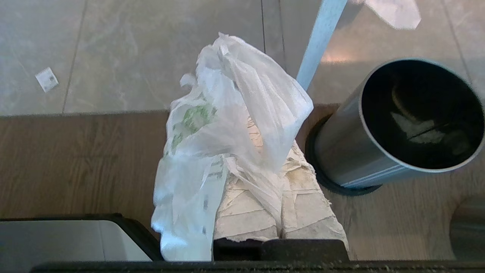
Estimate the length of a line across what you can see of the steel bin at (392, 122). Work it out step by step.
Physical span ~ 19.0 cm
Endpoints: (377, 66), (407, 177)
Span in pixels = sqrt((407 - 377)**2 + (177 - 66)**2) = 115 px
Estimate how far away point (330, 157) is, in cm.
55.4
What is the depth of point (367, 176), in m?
0.48
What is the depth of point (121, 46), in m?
0.79
